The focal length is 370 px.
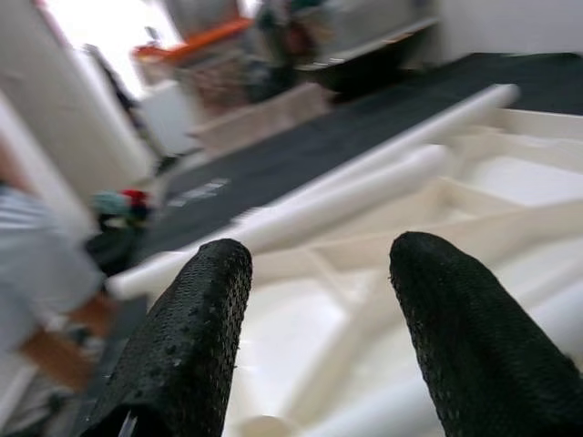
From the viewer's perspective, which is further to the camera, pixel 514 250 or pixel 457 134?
pixel 457 134

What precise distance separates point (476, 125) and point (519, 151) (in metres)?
0.071

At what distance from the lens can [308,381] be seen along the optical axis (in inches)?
9.70

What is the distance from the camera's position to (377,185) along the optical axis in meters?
0.407

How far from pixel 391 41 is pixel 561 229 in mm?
750

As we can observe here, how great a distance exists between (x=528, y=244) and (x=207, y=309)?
0.317 meters

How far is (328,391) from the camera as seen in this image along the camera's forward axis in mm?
245

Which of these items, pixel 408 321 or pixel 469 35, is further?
pixel 469 35

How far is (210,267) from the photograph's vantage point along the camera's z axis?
82mm

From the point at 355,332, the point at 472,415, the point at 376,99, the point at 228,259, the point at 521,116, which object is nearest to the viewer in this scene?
the point at 472,415

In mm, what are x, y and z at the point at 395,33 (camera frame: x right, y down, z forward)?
(247, -461, 929)

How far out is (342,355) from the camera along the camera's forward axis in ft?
0.848

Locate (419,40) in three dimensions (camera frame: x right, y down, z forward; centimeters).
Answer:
(31.9, -46.1, 96.7)

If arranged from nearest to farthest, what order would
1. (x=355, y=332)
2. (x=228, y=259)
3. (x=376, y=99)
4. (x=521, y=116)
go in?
(x=228, y=259) → (x=355, y=332) → (x=521, y=116) → (x=376, y=99)

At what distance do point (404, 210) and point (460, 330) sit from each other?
12.77 inches

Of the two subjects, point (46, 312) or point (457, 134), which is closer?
point (457, 134)

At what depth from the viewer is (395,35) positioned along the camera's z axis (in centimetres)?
92.1

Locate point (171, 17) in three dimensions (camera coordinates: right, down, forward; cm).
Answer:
(-39.4, -62.7, 116.2)

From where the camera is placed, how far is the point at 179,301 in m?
0.069

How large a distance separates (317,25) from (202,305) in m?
1.085

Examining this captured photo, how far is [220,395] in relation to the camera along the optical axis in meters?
0.072

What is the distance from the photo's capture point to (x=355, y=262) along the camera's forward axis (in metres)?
0.354

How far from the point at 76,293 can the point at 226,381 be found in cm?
102.4
